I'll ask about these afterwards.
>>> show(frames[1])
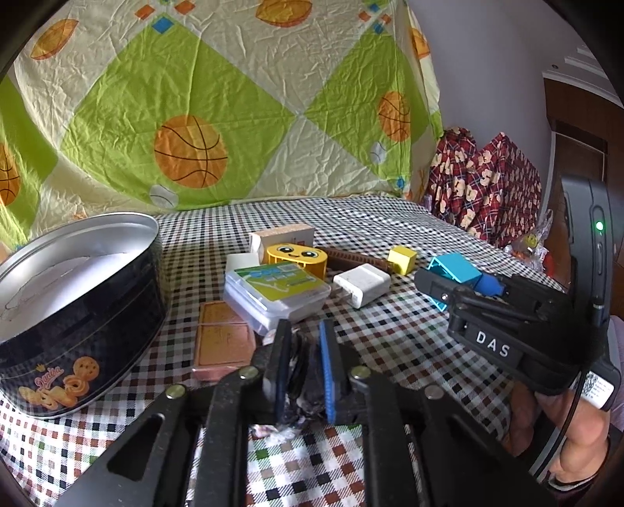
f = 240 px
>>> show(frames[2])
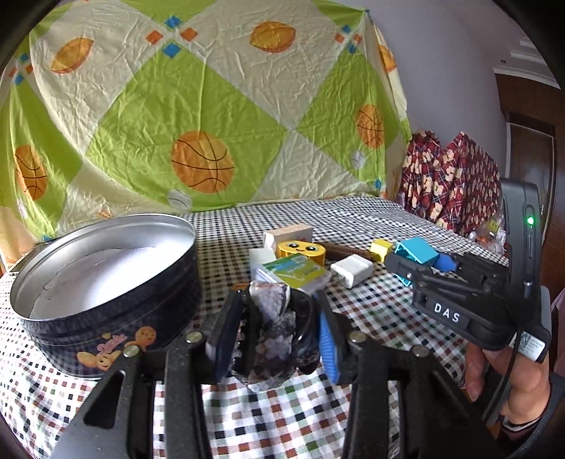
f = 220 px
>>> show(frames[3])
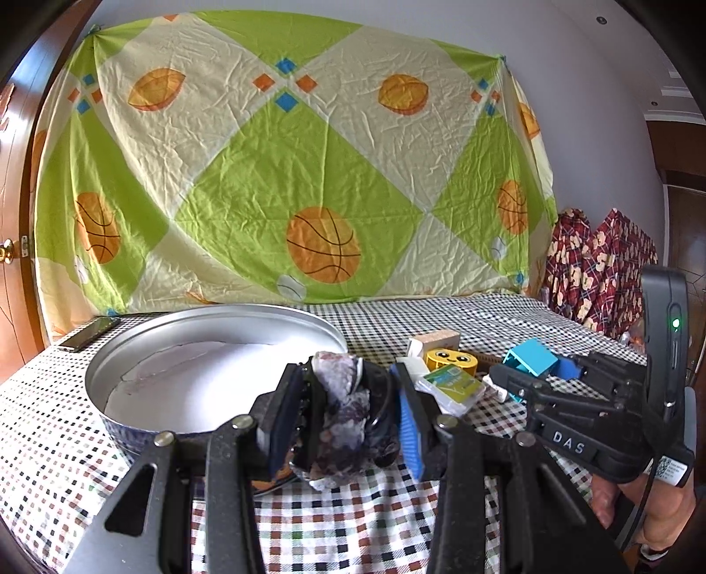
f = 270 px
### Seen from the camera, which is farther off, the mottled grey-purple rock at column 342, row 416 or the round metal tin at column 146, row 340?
The round metal tin.

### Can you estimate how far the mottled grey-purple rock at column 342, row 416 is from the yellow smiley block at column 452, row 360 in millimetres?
227 millimetres.

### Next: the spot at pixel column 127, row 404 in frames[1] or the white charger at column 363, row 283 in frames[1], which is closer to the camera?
The spot at pixel column 127, row 404 in frames[1].

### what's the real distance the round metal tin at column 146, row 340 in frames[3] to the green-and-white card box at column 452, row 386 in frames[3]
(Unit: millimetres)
361 millimetres.

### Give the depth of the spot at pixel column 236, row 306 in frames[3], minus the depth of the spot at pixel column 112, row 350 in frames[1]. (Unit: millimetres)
252 millimetres.

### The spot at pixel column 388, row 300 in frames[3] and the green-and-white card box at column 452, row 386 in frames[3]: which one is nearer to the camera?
The green-and-white card box at column 452, row 386 in frames[3].

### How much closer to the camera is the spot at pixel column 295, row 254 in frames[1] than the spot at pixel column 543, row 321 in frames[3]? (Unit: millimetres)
267 millimetres.

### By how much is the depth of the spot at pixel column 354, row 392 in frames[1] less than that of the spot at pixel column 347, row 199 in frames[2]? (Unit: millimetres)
570 millimetres.

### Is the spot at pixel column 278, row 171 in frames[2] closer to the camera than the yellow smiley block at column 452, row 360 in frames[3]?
No.

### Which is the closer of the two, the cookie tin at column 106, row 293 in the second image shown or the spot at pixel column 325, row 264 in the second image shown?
The cookie tin at column 106, row 293 in the second image shown.

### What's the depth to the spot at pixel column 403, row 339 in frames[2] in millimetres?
165 millimetres.

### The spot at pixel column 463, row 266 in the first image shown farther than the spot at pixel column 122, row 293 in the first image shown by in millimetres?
37 millimetres.

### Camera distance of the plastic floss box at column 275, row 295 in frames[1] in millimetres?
160 millimetres.

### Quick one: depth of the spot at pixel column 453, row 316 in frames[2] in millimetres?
95 millimetres.

